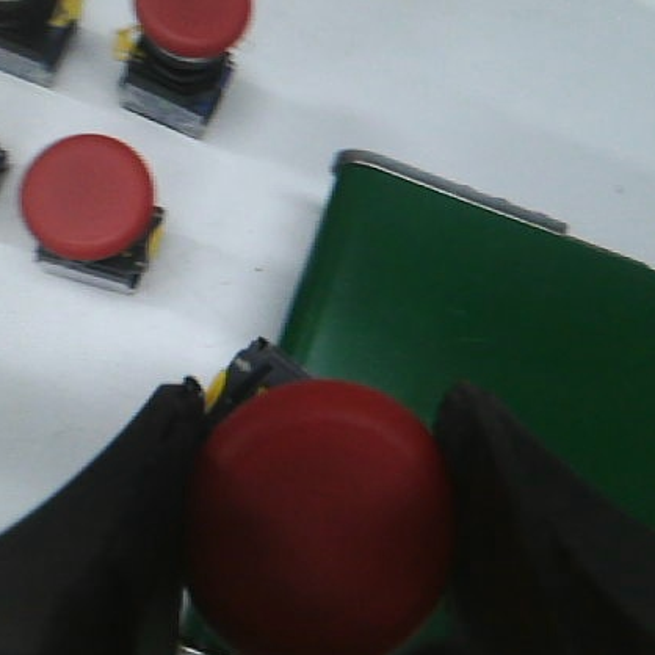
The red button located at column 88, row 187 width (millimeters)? 37 millimeters
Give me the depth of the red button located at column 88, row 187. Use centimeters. 23.0 centimeters
